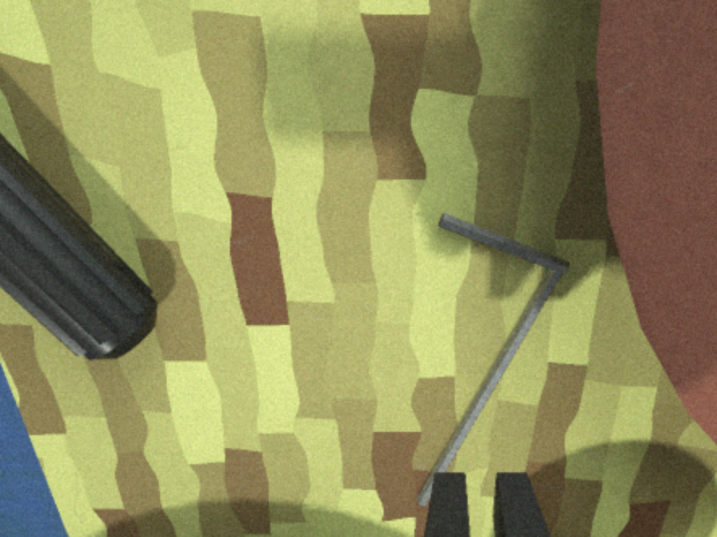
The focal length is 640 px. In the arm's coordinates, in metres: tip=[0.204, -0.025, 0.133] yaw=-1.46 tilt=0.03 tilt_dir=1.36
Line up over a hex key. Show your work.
Hex key: at (513, 340)
Where the gripper would land: (470, 359)
Gap right in the image ≈ 0.009 m
Gap up in the image ≈ 0.007 m
Image right, in the arm's axes = (cos(yaw), sin(yaw)) = (cos(-1.46), sin(-1.46)) = (0.111, -0.994)
Image up, in the arm's axes = (-sin(yaw), cos(yaw)) = (0.994, 0.111)
Move = gap right × image right + gap up × image up = 0.009 × (0.111, -0.994) + 0.007 × (0.994, 0.111) = (0.008, -0.008) m
Target = tip + move = (0.204, -0.025) + (0.008, -0.008) = (0.212, -0.033) m
Distance to move = √(0.008² + (-0.008)²) = 0.011 m
Lined up before moving (within 0.02 m)? 0.011 < 0.02, so yes
